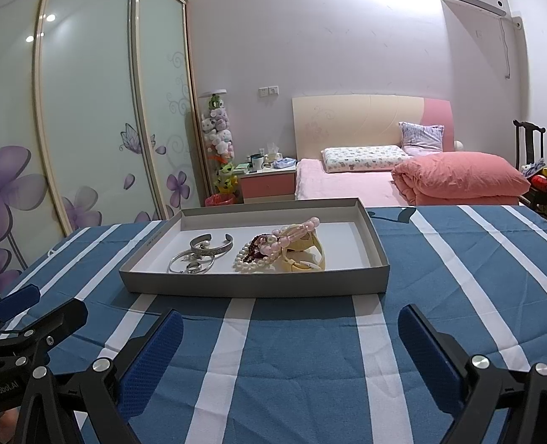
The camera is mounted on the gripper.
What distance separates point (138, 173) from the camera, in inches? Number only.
56.6
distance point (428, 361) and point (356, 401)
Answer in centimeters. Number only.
11.6
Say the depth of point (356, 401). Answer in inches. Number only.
5.8
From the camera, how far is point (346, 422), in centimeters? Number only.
13.3
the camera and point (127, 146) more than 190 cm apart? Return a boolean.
false
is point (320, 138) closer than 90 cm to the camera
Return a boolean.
false
